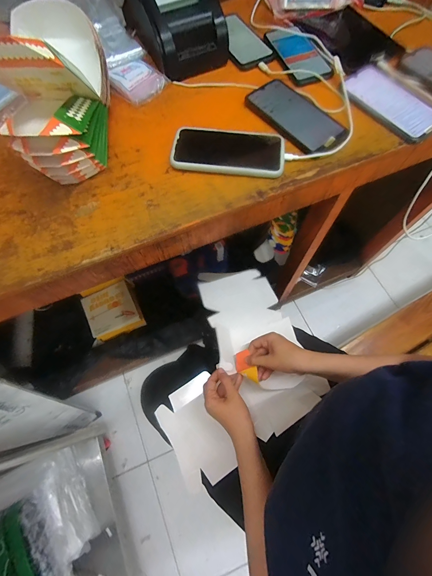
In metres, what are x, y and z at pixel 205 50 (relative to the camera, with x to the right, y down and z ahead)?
(-0.019, -0.429, 0.477)

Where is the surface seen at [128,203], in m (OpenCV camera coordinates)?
(-0.130, -0.126, 0.391)

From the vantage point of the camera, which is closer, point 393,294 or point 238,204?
point 238,204

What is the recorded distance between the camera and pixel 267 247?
1089 mm

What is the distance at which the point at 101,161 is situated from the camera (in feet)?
1.312

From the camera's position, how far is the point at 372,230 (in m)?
1.125

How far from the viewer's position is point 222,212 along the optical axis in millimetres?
381

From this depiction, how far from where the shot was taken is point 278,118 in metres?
0.433

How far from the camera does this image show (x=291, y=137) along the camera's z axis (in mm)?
426

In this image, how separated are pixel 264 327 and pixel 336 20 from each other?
2.217 feet

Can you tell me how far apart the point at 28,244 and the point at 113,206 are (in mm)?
126

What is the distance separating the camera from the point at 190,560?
91.4 centimetres

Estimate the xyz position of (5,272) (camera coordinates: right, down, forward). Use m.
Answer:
(-0.284, -0.021, 0.356)

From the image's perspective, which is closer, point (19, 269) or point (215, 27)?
point (19, 269)

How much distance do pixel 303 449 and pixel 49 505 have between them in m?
0.751

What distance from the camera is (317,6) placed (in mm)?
553

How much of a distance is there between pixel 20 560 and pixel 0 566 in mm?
37

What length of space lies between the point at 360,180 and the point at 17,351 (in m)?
1.195

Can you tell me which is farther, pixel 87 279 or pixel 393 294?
pixel 393 294

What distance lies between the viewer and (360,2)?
1.699 feet

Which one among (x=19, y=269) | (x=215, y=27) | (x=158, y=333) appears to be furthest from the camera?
(x=158, y=333)

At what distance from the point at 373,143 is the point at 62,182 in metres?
0.491

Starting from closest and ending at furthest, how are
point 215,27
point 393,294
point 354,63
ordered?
point 215,27, point 354,63, point 393,294
